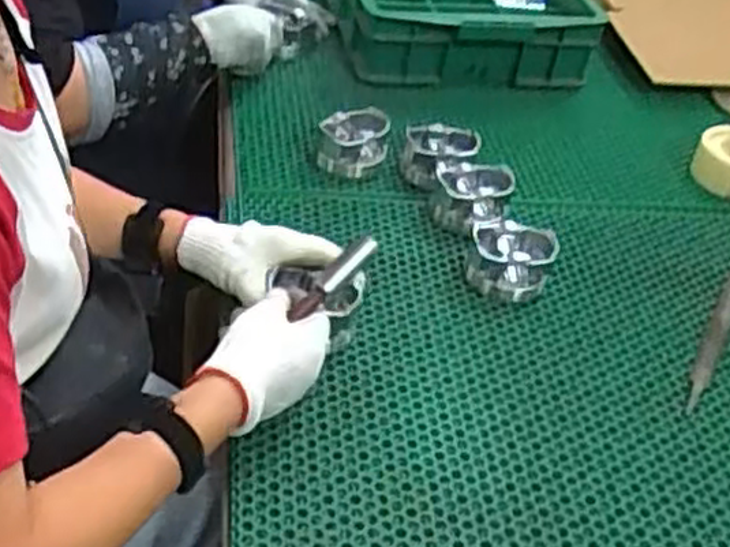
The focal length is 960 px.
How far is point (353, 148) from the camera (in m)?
1.065
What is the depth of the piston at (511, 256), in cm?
94.5
